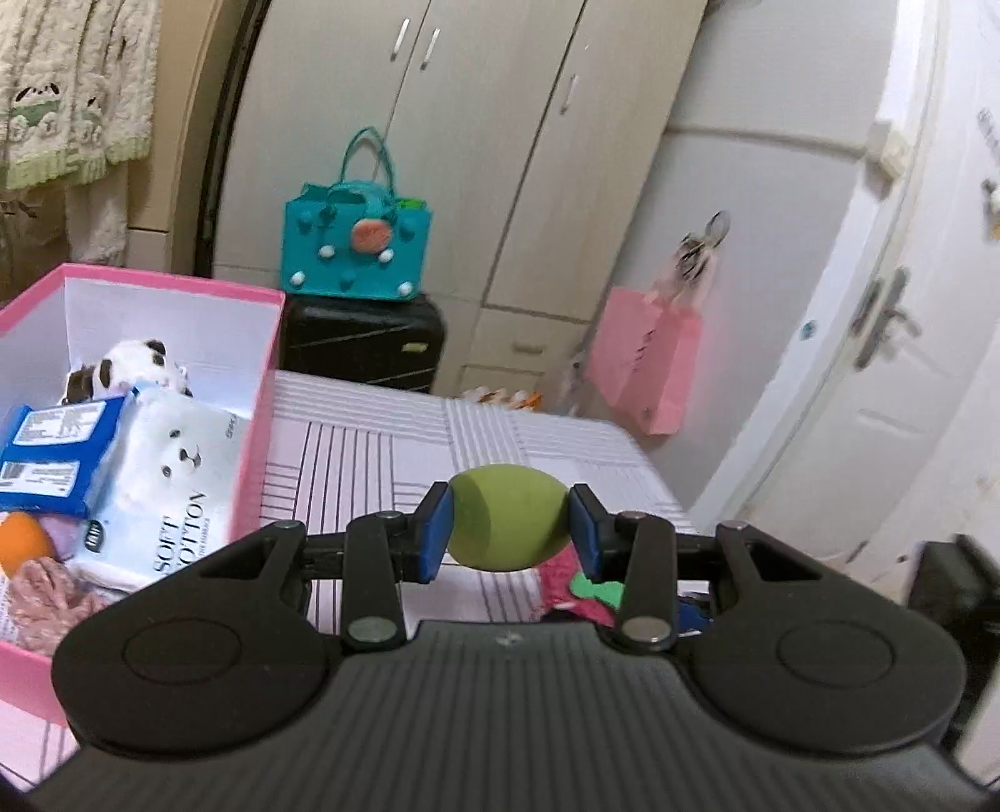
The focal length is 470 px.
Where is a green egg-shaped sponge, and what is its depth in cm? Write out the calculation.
Location: (508, 508)
Endpoints: (508, 464), (508, 571)
Apparent size = 571 - 464 = 107 px
Physical size: about 3.6 cm
Depth = focal length * physical size / apparent size = 470 * 3.6 / 107 = 15.8 cm
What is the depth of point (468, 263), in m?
1.158
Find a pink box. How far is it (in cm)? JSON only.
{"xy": [220, 328], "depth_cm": 30.5}
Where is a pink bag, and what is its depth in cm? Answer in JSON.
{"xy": [644, 350], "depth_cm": 101.9}
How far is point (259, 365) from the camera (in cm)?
33.0
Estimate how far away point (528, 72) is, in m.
0.929
